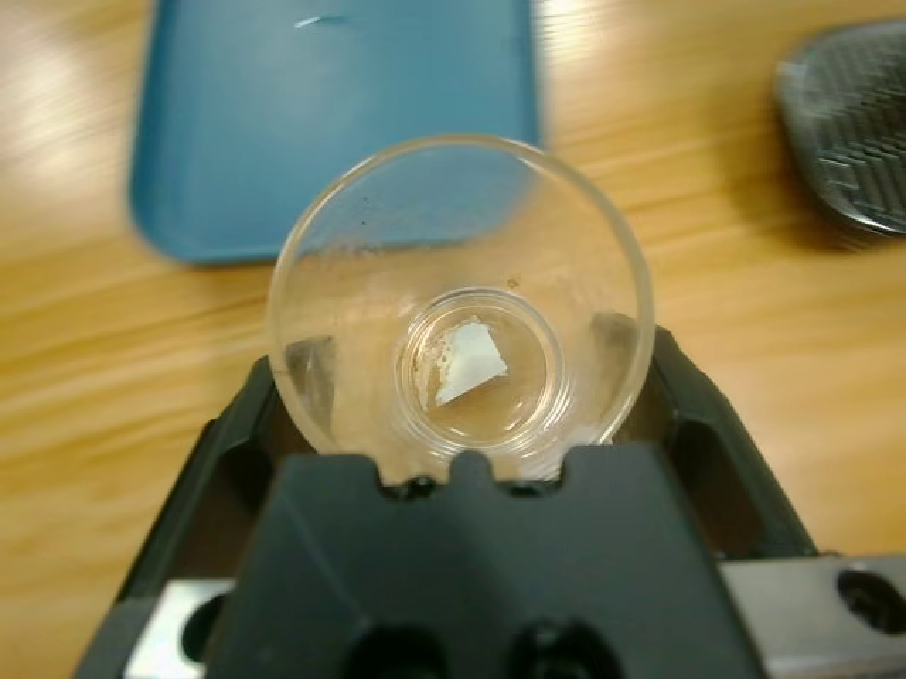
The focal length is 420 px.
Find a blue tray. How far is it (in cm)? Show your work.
Pixel: (269, 95)
Endpoints: (138, 131), (538, 131)
Apparent span = 538 − 138 = 400 px
True span ≈ 16.8 cm
Depth = focal length × true span ÷ apparent span = 420 × 16.8 ÷ 400 = 17.6 cm
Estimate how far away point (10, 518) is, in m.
0.163
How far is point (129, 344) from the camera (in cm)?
17.1
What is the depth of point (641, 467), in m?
0.055
